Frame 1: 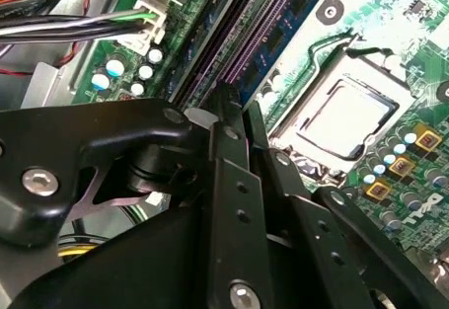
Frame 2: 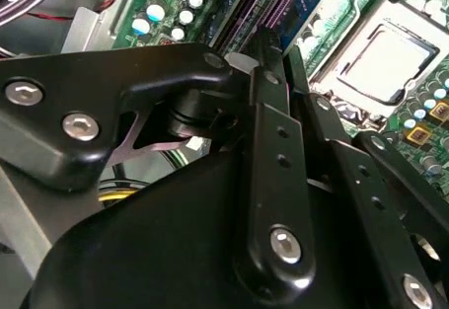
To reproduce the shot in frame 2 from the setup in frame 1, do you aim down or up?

down

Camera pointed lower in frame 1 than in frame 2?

no

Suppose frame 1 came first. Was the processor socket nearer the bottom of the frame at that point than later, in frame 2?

yes

